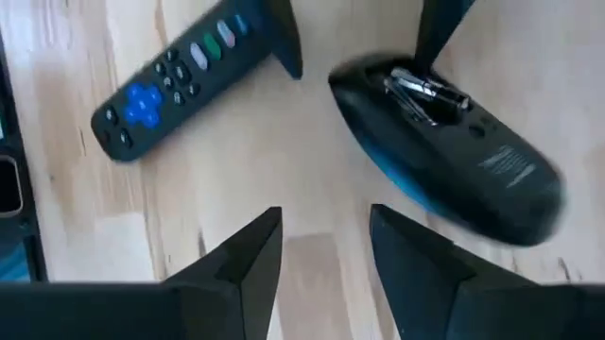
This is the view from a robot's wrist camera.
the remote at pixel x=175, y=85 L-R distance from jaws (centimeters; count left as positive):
8.5
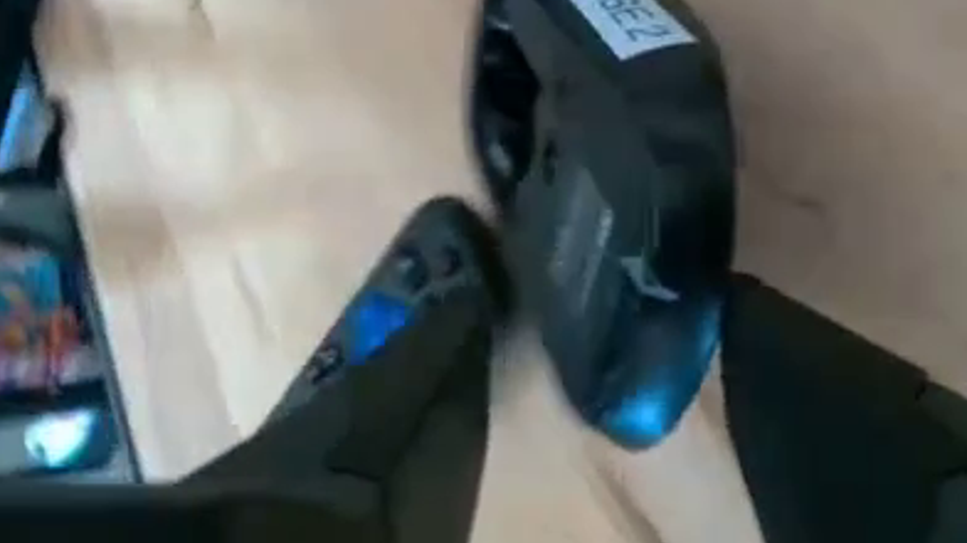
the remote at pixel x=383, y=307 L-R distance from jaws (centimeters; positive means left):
5.1
